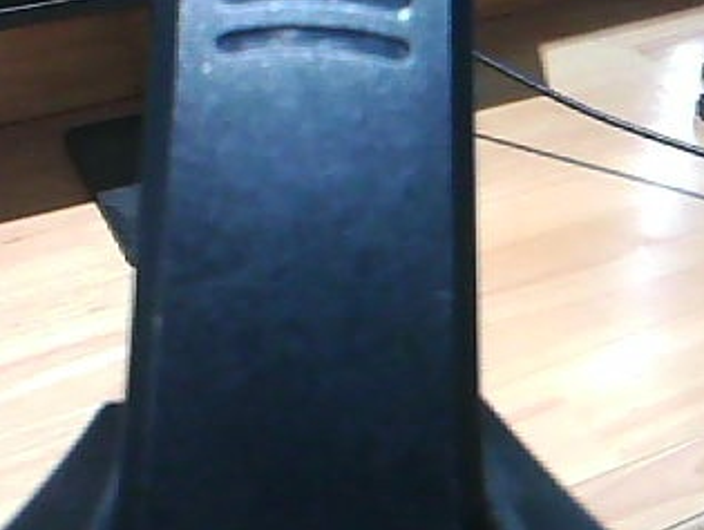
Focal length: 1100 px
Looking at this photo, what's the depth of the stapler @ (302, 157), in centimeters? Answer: 9.7 cm.
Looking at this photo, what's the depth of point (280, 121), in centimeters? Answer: 9.8 cm.
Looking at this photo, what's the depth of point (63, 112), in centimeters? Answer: 82.0 cm.
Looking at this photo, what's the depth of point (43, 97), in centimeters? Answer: 80.6 cm.
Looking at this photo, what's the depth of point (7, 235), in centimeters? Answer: 70.5 cm.
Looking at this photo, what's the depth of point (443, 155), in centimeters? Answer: 10.1 cm.
